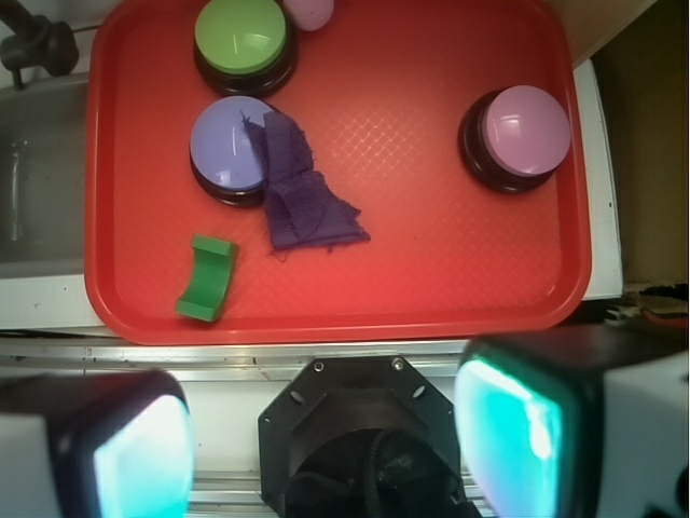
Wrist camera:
is the camera less than 15 centimeters away from the green button @ 242,35
Answer yes or no.
no
what is distance of the spot at pixel 400,218 to the camera
Use cm. Leave out the unit.
28.8
Estimate depth: the spot at pixel 52,223. Use cm. Leave out the unit.
28.0
Give me the range from the camera to the spot at pixel 612,261. Use cm. Leave out the unit.
29.6
Find the distance between the spot at pixel 611,266 and the camera. Use cm. Leave out the unit.
29.6
